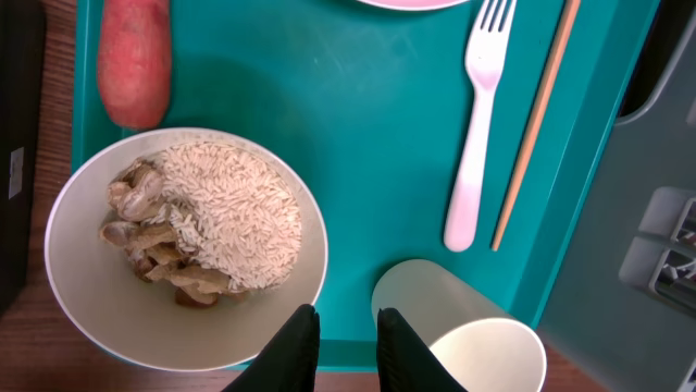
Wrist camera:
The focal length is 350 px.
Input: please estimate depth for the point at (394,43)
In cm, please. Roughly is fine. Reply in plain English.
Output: About 20cm from the camera.
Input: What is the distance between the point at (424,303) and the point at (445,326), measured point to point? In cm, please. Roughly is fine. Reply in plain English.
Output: Looks like 2cm.
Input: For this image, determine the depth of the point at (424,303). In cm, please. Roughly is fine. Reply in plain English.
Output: Maybe 19cm.
